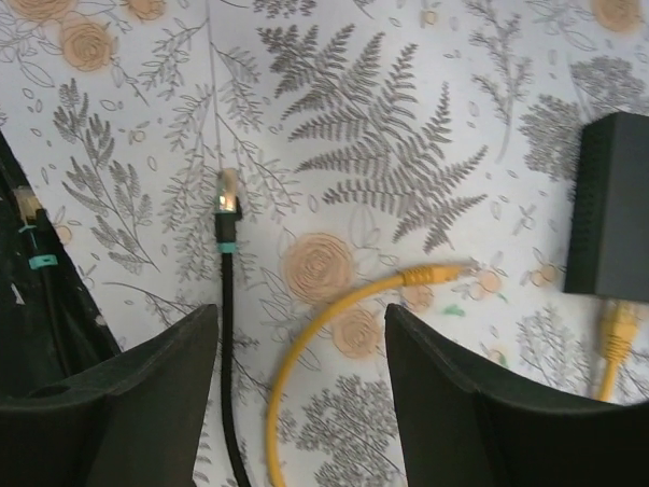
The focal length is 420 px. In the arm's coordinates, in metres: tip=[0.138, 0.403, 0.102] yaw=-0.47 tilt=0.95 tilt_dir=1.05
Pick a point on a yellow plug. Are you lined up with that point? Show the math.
Yellow plug: pixel (619, 325)
Going straight down, the gripper lands at: (292, 307)
Offset right in the picture ≈ 0.179 m
Offset up in the picture ≈ -0.010 m
Picture right, in the arm's axes = (cos(yaw), sin(yaw)) = (cos(-0.47), sin(-0.47)) = (0.892, -0.453)
Picture up, in the arm's axes = (-sin(yaw), cos(yaw)) = (0.453, 0.892)
Move = offset right × picture right + offset up × picture up = 0.179 × (0.892, -0.453) + (-0.010) × (0.453, 0.892) = (0.155, -0.090) m
Target = tip + move = (0.138, 0.403) + (0.155, -0.090) = (0.293, 0.313) m
Length of the move = √(0.155² + (-0.090)²) = 0.179 m
Lined up (within 0.02 m)? 0.179 ≥ 0.02, so no
